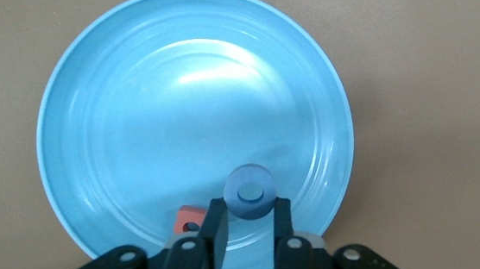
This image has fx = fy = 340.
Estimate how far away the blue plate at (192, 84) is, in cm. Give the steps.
Real span ≈ 19.0 cm
Opposite edges: (37, 137), (345, 99)
Span in pixels = √((345 - 37)² + (137 - 99)²) = 310 px
Depth = focal length × real span / span in pixels = 340 × 19.0 / 310 = 20.8 cm
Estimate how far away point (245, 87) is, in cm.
22.8
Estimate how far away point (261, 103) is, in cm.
22.9
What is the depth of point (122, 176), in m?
0.226
